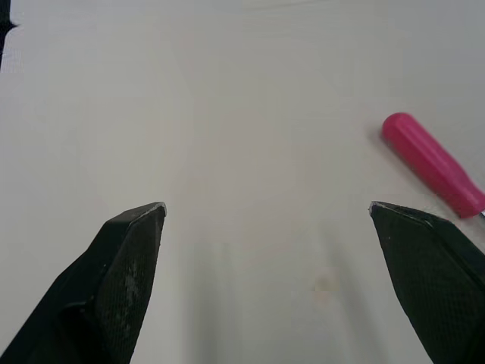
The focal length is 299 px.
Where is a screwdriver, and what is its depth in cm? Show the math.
Pixel: (432, 164)
Endpoints: (421, 179), (447, 152)
Size in pixels = √((447 − 421)² + (179 − 152)²) = 37 px
Real size ≈ 2.4 cm
Distance from the camera = focal length × real size ÷ size in pixels = 299 × 2.4 ÷ 37 = 19.4 cm
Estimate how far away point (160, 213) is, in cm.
9.5
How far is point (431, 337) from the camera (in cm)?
6.9
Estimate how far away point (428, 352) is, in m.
0.07
